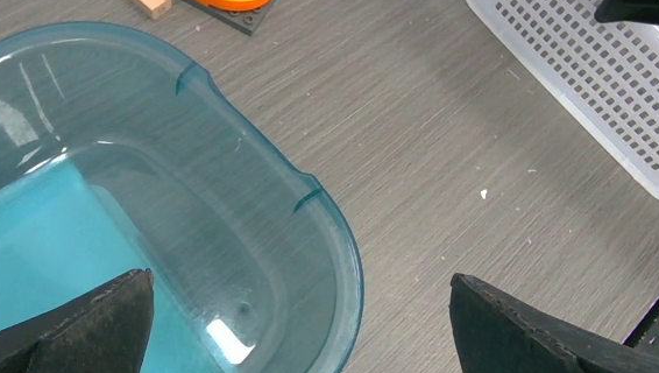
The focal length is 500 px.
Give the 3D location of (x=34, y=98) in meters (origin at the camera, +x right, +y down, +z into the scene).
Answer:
(-0.171, -0.051, 0.286)

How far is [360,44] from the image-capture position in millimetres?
531

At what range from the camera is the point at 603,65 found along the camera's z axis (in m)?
0.531

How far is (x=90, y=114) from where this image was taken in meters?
0.316

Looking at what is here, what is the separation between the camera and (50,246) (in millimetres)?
307

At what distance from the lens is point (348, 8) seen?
546 mm

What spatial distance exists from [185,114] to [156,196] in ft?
0.435

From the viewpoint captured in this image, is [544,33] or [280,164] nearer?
[280,164]

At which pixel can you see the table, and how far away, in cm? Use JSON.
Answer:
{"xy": [432, 195], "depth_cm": 48.6}

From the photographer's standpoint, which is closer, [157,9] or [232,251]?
[232,251]

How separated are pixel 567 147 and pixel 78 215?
47.8 centimetres

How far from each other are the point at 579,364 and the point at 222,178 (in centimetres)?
25.9

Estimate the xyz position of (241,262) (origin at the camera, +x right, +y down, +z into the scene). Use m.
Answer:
(-0.074, 0.064, 0.414)

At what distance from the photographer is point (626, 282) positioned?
50.2 centimetres

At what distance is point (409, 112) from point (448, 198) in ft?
0.315

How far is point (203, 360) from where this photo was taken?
1.002 ft

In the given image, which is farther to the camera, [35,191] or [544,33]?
[544,33]

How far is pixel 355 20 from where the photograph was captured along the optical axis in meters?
0.542
